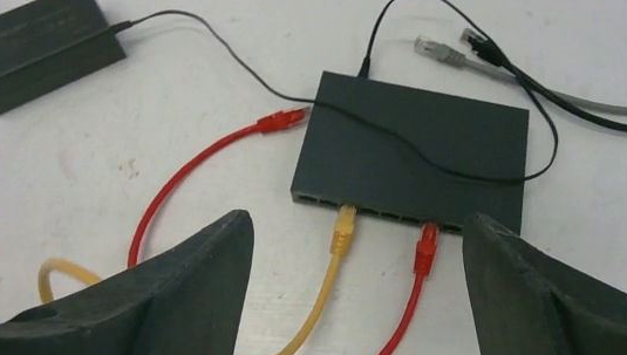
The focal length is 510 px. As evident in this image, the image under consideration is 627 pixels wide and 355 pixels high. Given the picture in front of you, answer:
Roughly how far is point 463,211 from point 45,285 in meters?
0.283

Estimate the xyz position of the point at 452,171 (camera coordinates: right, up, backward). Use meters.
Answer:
(0.097, 0.004, -0.346)

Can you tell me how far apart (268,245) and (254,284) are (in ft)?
0.091

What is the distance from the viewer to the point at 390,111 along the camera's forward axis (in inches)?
14.51

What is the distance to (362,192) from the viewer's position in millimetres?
346

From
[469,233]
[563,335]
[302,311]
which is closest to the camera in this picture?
[563,335]

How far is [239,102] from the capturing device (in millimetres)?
405

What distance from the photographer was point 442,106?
0.369 m

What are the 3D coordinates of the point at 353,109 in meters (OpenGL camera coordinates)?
(0.030, 0.050, -0.371)

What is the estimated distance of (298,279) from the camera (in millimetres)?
349

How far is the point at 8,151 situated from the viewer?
39.6 cm

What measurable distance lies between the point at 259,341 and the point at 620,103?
13.16 inches

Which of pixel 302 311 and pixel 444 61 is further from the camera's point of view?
pixel 444 61

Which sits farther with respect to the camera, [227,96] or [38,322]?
[227,96]

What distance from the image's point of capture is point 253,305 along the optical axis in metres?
0.344

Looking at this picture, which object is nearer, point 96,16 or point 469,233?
point 469,233

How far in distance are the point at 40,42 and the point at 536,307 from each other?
0.406 m

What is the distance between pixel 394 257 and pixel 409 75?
15.1cm

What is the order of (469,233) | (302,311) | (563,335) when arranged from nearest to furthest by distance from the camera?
(563,335) → (469,233) → (302,311)

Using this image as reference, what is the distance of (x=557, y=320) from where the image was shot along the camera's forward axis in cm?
7.5

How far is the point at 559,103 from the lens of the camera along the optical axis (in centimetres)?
38.1

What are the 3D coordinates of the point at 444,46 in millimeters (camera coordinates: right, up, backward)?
(107, 107, -403)

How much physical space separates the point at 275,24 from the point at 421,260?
233 millimetres
